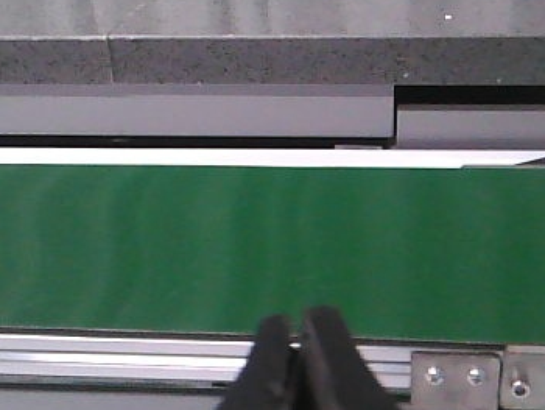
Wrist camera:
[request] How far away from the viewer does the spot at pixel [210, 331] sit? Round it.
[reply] It's 31 centimetres away.
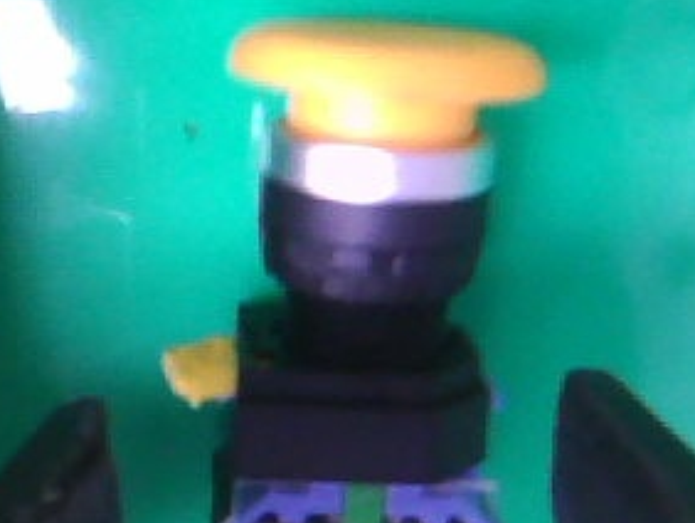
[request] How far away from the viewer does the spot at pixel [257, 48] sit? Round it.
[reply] It's 14 centimetres away.
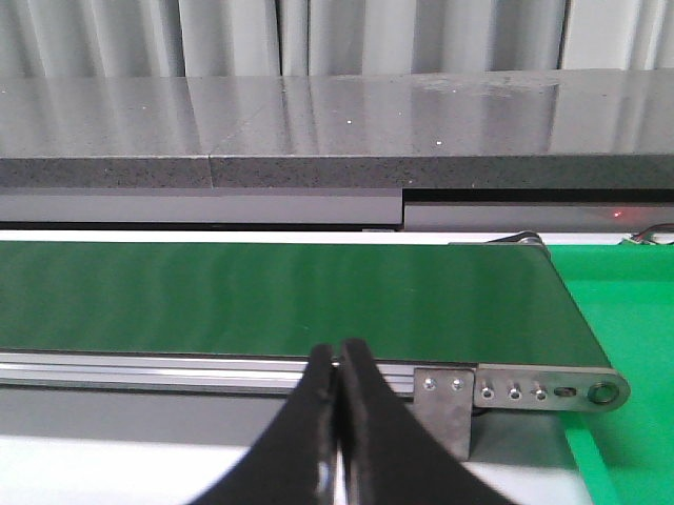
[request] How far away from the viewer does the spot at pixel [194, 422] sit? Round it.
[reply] It's 35 centimetres away.
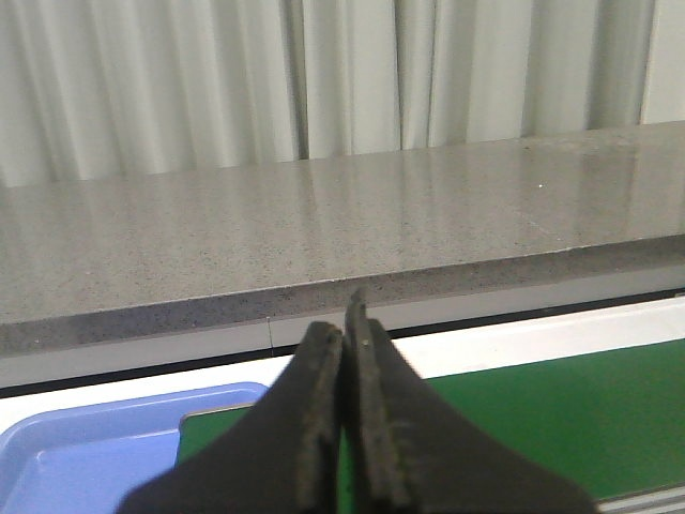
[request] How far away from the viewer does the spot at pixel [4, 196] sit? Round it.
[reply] It's 106 centimetres away.
